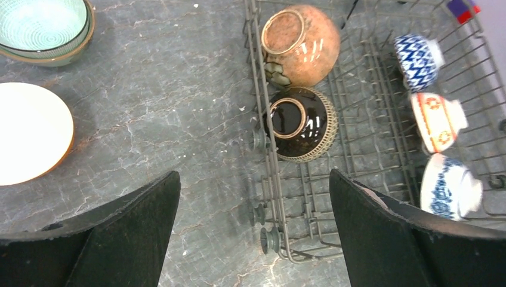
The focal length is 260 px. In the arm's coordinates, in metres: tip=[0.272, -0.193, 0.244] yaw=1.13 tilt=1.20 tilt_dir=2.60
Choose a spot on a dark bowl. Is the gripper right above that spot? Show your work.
Dark bowl: pixel (301, 122)
Where the gripper would land: (214, 205)
Gap right in the image ≈ 0.094 m
Gap up in the image ≈ 0.095 m
Image right, in the arm's axes = (cos(yaw), sin(yaw)) = (cos(1.13), sin(1.13)) = (0.427, 0.904)
Image up, in the arm's axes = (-sin(yaw), cos(yaw)) = (-0.904, 0.427)
Move = gap right × image right + gap up × image up = 0.094 × (0.427, 0.904) + 0.095 × (-0.904, 0.427) = (-0.046, 0.126) m
Goal = tip + move = (0.272, -0.193) + (-0.046, 0.126) = (0.226, -0.067) m
Distance to move = √((-0.046)² + 0.126²) = 0.134 m
Lined up (within 0.02 m)? 0.134 ≥ 0.02, so no
